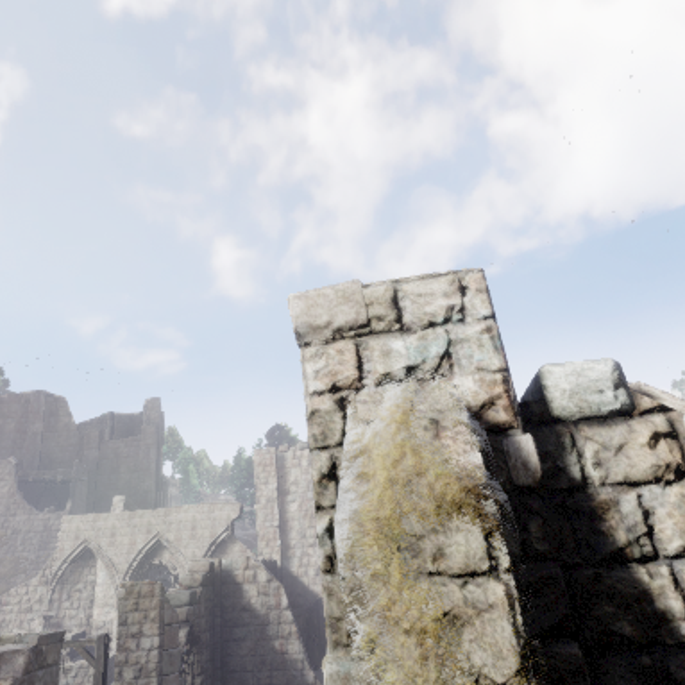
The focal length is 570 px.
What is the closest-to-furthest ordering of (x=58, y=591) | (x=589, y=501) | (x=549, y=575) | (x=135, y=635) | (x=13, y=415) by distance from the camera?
(x=549, y=575) < (x=589, y=501) < (x=135, y=635) < (x=58, y=591) < (x=13, y=415)

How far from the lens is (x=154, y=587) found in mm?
16795

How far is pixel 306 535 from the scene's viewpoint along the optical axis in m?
31.8

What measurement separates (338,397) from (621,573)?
187 centimetres

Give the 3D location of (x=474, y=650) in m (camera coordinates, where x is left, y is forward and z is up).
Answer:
(-0.49, 2.22, -1.15)

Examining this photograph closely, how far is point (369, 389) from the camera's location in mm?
3681

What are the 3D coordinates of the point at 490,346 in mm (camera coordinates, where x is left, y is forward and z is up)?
(-924, 3622, -23)

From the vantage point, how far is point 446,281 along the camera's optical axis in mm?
3841

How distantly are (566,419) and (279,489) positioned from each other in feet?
100

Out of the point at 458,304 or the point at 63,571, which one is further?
the point at 63,571

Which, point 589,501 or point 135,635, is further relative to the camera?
point 135,635

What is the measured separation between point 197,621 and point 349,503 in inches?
779

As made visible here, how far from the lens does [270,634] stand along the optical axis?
2115cm

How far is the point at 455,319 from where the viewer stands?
3.73 meters

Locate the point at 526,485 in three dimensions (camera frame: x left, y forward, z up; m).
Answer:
(-1.02, 3.28, -0.80)

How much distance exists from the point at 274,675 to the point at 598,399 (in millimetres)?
20918

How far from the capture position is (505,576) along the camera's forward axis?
2465 mm

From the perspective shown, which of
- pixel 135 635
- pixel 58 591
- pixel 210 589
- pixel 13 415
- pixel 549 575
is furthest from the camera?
pixel 13 415

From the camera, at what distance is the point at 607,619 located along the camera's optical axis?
10.7 ft

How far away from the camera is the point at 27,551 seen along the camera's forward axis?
4046 centimetres

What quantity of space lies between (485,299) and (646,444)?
1276mm

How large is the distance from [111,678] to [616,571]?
3049cm

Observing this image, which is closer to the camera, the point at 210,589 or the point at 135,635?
the point at 135,635
